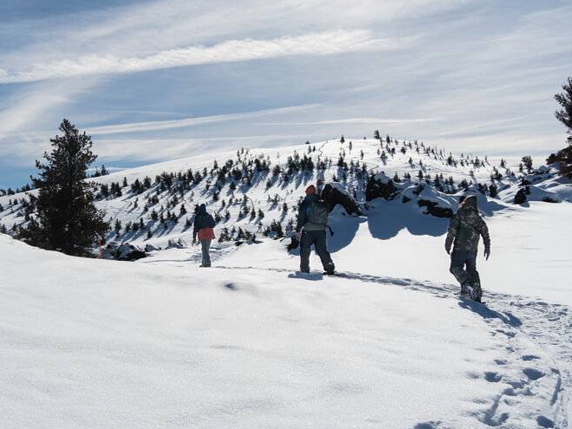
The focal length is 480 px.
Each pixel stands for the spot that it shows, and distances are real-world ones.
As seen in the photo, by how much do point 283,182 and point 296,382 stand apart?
5620cm

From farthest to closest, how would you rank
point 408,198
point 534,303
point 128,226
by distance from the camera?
point 128,226, point 408,198, point 534,303

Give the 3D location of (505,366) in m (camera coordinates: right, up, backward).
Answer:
(2.37, -1.64, -4.91)

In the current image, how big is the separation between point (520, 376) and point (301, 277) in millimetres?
6516

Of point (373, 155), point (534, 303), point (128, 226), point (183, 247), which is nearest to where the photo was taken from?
point (534, 303)

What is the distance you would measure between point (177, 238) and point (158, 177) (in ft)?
103

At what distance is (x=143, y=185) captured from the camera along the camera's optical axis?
73372 millimetres

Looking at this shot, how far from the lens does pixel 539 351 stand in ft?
17.8

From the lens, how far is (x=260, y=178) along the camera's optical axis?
64.1 meters

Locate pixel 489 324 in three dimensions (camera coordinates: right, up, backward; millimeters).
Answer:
(2994, -1623, -6754)

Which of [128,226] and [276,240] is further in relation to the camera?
[128,226]

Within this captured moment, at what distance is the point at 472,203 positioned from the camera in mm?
9393

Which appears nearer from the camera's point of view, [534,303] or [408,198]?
[534,303]

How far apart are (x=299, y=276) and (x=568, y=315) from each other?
594cm

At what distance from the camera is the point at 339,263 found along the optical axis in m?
16.5

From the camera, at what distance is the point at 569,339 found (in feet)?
19.1

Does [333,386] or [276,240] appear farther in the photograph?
[276,240]

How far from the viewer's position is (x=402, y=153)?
228 feet

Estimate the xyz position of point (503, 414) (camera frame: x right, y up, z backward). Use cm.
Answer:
(176, -163, -368)

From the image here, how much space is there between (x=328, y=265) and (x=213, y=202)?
47.9 metres

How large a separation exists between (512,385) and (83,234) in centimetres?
2406

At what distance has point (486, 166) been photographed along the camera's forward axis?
212 feet

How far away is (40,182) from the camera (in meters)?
25.5
